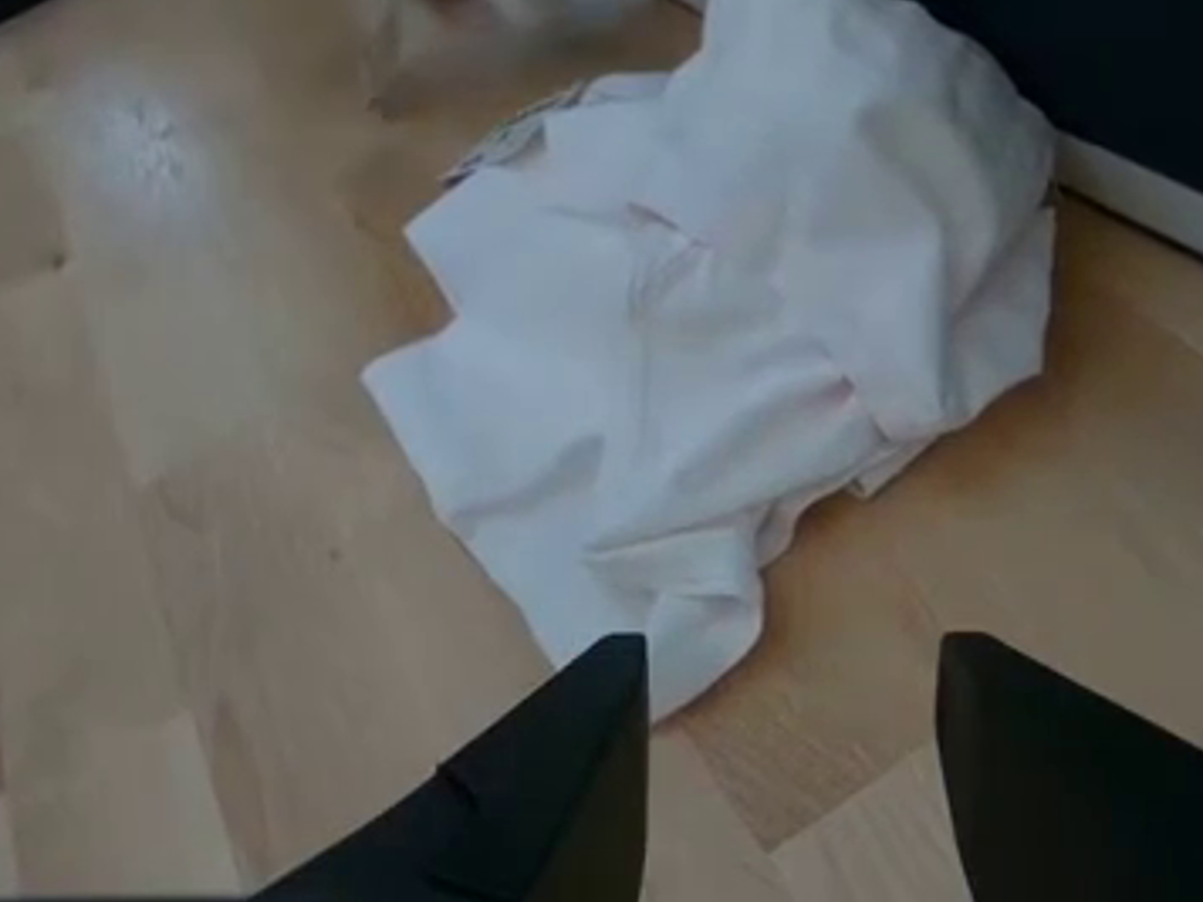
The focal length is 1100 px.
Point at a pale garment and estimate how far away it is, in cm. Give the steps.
Location: (748, 319)
Edge pixels: (464, 546), (976, 45)
Apparent size = √((976 − 464)² + (546 − 45)²) = 716 px
Actual size ≈ 14.3 cm
Depth = focal length × actual size ÷ apparent size = 1100 × 14.3 ÷ 716 = 22.0 cm
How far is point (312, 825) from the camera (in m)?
0.210
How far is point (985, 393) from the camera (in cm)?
21.2
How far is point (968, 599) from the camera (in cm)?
20.5
